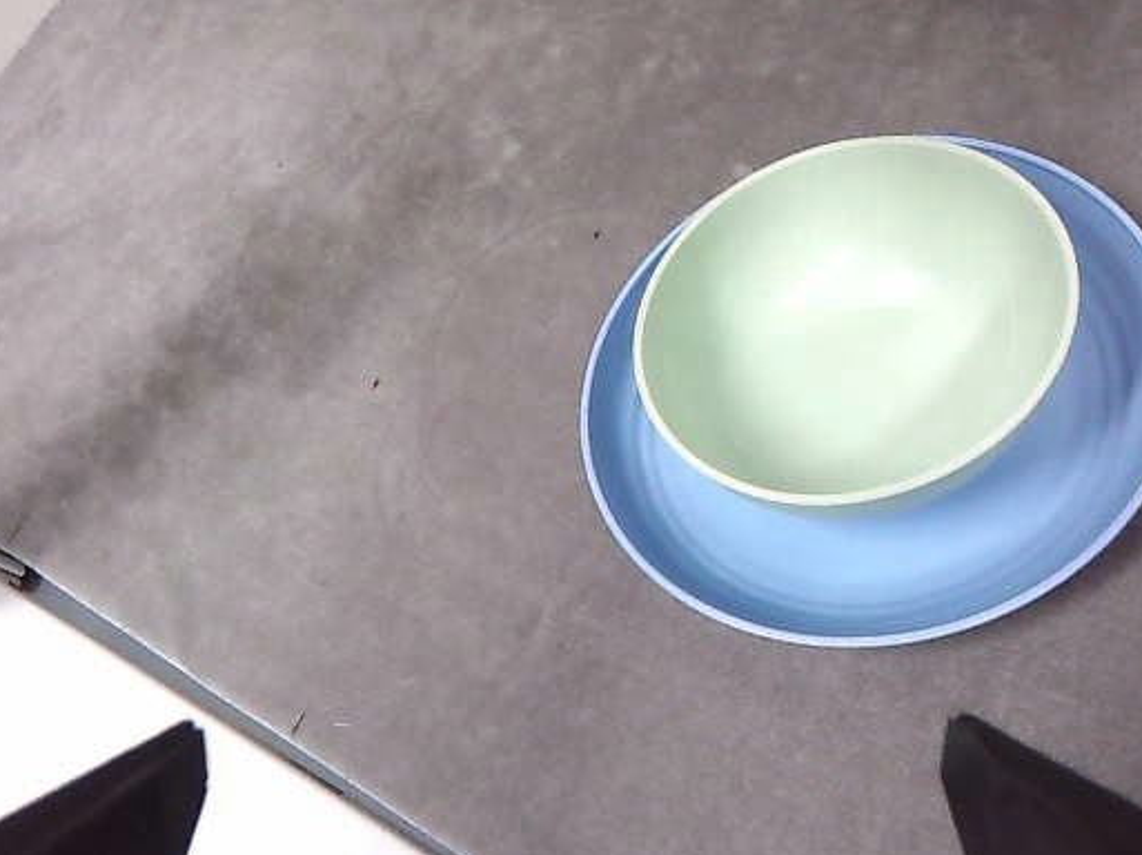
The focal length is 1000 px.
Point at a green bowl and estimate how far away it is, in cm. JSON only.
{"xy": [855, 321], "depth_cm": 38.4}
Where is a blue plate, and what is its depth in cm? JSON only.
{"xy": [929, 568], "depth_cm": 33.1}
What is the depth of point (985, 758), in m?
0.11
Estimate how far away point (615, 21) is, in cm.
50.7
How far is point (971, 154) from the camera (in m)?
0.33
